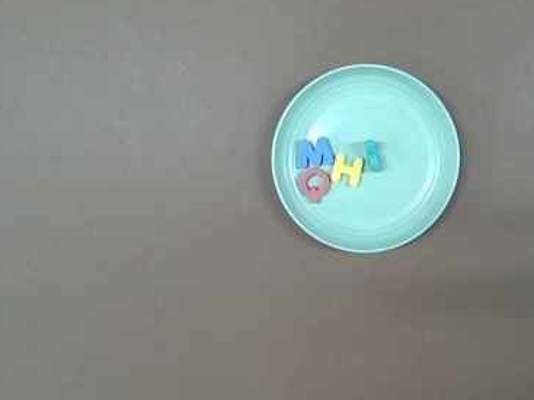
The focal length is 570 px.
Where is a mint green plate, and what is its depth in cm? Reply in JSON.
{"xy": [354, 105], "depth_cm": 61.4}
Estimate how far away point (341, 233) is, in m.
0.62
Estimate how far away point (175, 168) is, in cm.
63.3
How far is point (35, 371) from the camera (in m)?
0.67
